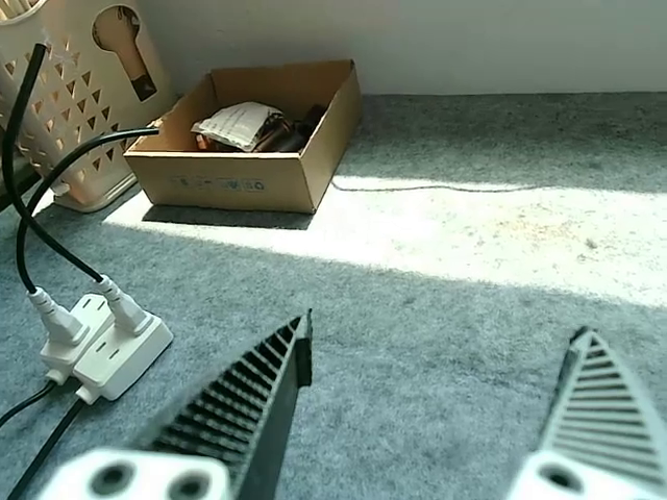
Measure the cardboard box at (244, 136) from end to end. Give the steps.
Real size: about 16.4 cm
Edges: (147, 136), (349, 136)
Size in pixels = 349 - 147 = 202 px
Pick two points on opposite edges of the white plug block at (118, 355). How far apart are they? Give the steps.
Real size: about 3.2 cm
Edges: (99, 338), (140, 376)
Size in pixels = sqrt((140 - 99)^2 + (376 - 338)^2) = 56 px
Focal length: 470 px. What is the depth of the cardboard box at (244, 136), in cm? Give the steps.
Distance from the camera = focal length * real size / size in pixels = 470 * 16.4 / 202 = 38.2 cm
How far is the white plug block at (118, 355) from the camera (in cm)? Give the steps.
Distance from the camera = focal length * real size / size in pixels = 470 * 3.2 / 56 = 26.9 cm
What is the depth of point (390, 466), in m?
0.206
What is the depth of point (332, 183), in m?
0.369
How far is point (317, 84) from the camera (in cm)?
42.9
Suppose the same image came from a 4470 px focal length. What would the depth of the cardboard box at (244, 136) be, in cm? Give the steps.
Distance from the camera = focal length * real size / size in pixels = 4470 * 16.4 / 202 = 362.9 cm
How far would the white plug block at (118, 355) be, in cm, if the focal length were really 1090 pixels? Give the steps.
Distance from the camera = focal length * real size / size in pixels = 1090 * 3.2 / 56 = 62.3 cm
